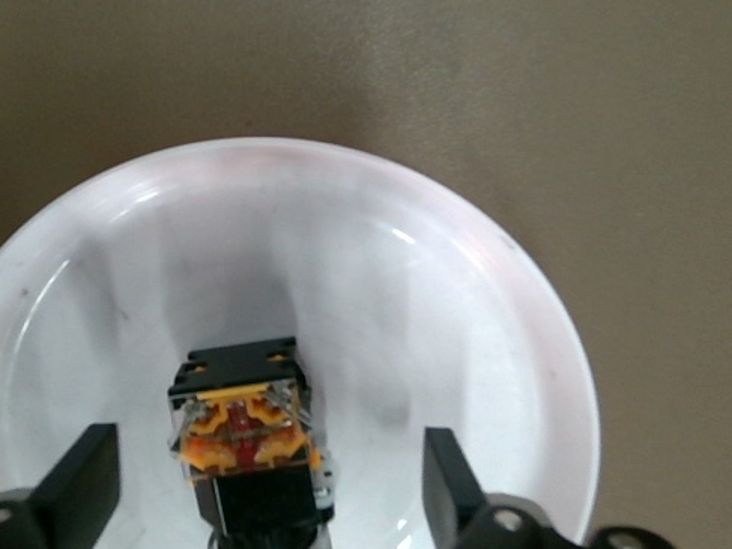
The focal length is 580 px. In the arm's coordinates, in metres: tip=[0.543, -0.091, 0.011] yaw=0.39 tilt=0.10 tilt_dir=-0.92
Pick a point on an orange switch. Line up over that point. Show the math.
Orange switch: at (253, 454)
Going straight down, the gripper lands at: (276, 447)
Offset right in the picture ~ -0.005 m
Offset up in the picture ~ 0.009 m
Picture right, in the arm's axes = (cos(yaw), sin(yaw)) = (cos(0.39), sin(0.39)) = (0.925, 0.380)
Picture up, in the arm's axes = (-sin(yaw), cos(yaw)) = (-0.380, 0.925)
Move = offset right * picture right + offset up * picture up = -0.005 * (0.925, 0.380) + 0.009 * (-0.380, 0.925) = (-0.008, 0.006) m
Target = tip + move = (0.543, -0.091) + (-0.008, 0.006) = (0.535, -0.085) m
Length of the move = sqrt((-0.008)**2 + 0.006**2) = 0.010 m
Lined up before moving (within 0.02 m)? 0.010 < 0.02, so yes
